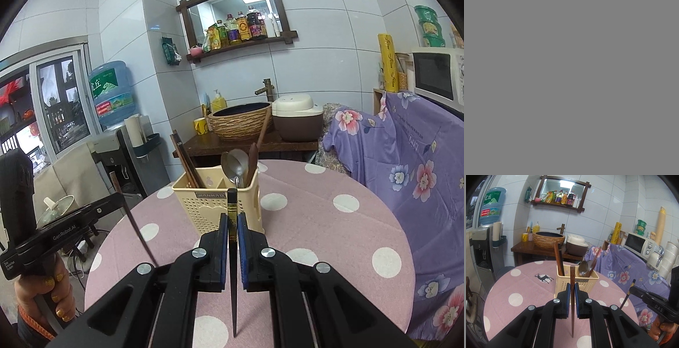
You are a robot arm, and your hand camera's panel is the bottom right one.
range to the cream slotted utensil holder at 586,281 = 0.266 metres
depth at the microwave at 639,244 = 0.723 metres
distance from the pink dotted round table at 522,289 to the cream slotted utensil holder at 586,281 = 0.294 metres
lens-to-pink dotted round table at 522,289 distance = 0.316 metres
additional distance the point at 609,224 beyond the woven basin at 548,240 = 0.428 metres
